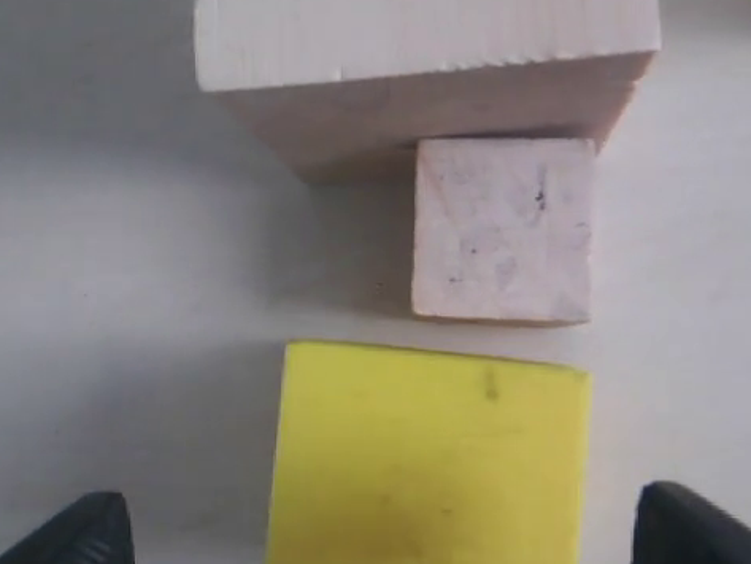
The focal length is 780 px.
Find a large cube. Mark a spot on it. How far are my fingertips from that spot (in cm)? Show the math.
Where the fingertips would meet: pixel (383, 547), depth ~ 12.0 cm
Large cube: pixel (346, 70), depth ~ 13.6 cm
Forward = object depth - fingertip depth = 13.6 - 12.0 = 1.6 cm
Right of the fingertips ~ -0.6 cm
Down from the fingertips ~ -7.8 cm
Distance = sqrt(forward**2 + right**2 + down**2) = sqrt(1.6**2 + (-0.6)**2 + (-7.8)**2) = 8.0 cm
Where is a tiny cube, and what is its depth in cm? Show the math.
Location: (500, 205)
Edge pixels: (501, 320), (505, 141)
Span in pixels = sqrt((505 - 501)**2 + (320 - 141)**2) = 179 px
Physical span ~ 3.9 cm
Distance from the camera = focal length * physical span / span in pixels = 780 * 3.9 / 179 = 17.0 cm
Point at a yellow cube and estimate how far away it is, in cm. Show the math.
Location: (431, 467)
Edge pixels: (271, 497), (578, 528)
Span in pixels = sqrt((578 - 271)**2 + (528 - 497)**2) = 309 px
Physical span ~ 6.0 cm
Distance from the camera = focal length * physical span / span in pixels = 780 * 6.0 / 309 = 15.1 cm
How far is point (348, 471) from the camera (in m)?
0.155
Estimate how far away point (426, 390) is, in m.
0.153
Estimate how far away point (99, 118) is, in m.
0.232
